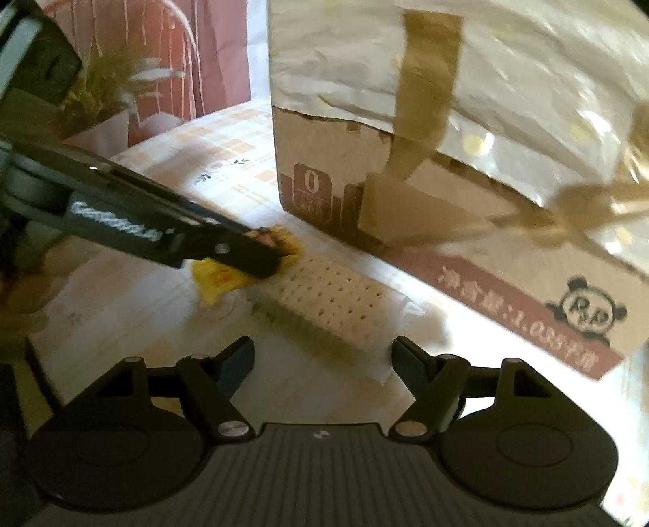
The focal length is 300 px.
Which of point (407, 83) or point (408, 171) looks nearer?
point (407, 83)

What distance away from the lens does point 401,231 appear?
0.17m

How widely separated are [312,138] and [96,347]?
0.21m

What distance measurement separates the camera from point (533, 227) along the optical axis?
117 millimetres

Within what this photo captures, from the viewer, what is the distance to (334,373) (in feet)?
0.51

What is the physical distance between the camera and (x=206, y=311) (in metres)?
0.18

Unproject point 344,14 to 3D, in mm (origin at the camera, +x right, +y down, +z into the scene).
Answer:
(12, -130, 113)

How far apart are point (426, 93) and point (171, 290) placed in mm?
199

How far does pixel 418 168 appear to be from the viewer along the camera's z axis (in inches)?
5.66

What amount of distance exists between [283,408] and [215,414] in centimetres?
9.1

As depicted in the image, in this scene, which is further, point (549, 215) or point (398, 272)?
point (398, 272)

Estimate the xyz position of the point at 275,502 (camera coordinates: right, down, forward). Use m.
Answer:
(-0.007, 0.037, 0.037)

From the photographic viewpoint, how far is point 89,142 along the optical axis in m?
0.36

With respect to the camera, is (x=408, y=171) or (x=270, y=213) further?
(x=270, y=213)

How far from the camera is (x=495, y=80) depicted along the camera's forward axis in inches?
3.66

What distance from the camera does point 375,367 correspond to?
15.7 centimetres

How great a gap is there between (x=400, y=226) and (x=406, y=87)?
0.08m
